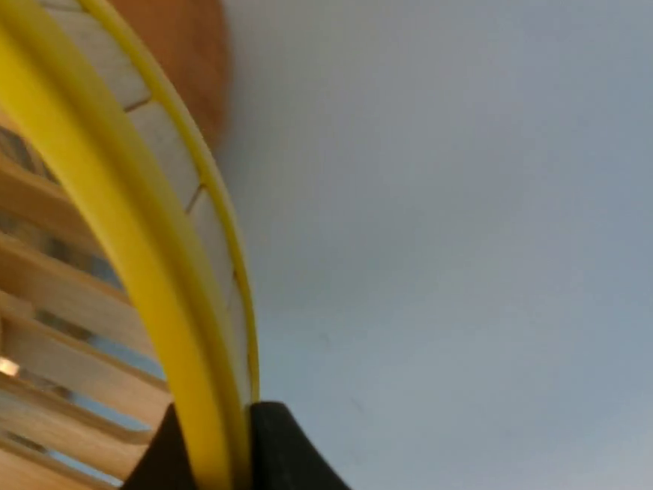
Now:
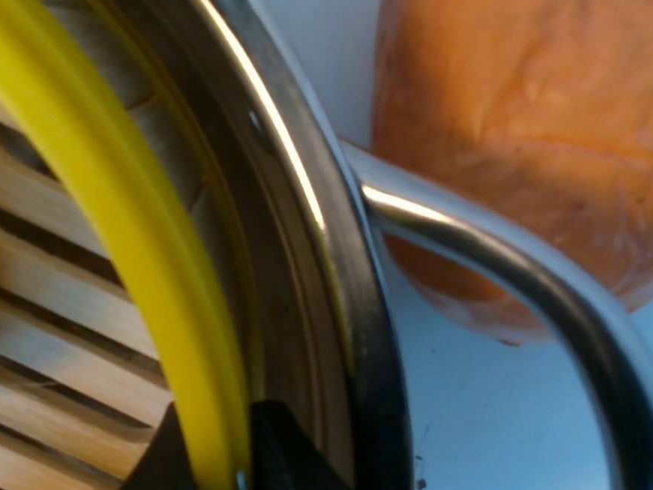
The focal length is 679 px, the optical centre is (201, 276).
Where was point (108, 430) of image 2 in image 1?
moved
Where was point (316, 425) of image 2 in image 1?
moved
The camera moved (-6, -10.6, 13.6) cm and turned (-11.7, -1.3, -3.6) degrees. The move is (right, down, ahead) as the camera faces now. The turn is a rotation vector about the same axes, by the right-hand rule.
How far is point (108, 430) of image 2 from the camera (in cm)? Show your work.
Match in image 1: it moved, so can't triangulate
Estimated depth ≈ 12.8 cm
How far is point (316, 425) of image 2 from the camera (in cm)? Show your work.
Match in image 1: it moved, so can't triangulate
Estimated depth ≈ 10.3 cm
